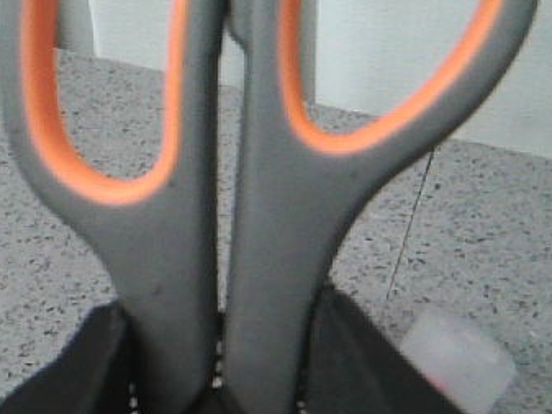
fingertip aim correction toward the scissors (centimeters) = right by 1.0; up by 3.1
